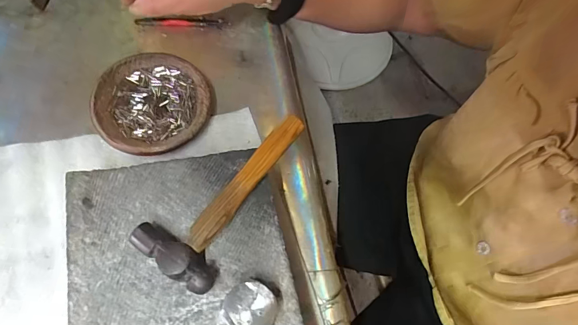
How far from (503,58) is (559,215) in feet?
0.41

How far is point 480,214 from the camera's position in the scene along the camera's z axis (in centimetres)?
33.9

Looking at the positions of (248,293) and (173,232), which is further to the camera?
(173,232)

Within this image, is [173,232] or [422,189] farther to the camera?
[422,189]

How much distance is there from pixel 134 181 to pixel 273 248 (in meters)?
0.12

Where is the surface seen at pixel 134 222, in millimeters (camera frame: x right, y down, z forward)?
(-114, 45, 265)

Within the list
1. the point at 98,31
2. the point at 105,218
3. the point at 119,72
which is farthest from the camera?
the point at 98,31

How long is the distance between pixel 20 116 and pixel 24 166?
0.195 ft

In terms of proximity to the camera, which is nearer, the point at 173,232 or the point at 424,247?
the point at 173,232

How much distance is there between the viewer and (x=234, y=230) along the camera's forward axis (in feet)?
0.88

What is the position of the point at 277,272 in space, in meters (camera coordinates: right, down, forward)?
(-0.009, 0.080, 0.261)

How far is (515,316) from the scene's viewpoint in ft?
0.94

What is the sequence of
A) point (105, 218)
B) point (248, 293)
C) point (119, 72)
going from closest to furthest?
point (248, 293)
point (105, 218)
point (119, 72)

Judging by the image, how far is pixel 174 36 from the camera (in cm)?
41.0

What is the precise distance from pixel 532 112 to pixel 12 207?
1.435 feet

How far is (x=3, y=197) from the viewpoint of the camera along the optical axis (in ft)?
1.06

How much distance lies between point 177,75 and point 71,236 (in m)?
0.19

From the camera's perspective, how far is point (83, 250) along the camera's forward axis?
255 mm

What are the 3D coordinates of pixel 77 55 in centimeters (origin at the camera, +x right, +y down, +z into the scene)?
(-23.0, -11.6, 39.1)

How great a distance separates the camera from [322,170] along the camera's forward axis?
0.43 m

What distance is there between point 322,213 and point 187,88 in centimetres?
18.6

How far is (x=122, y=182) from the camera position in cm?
27.6

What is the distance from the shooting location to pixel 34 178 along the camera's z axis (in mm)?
331
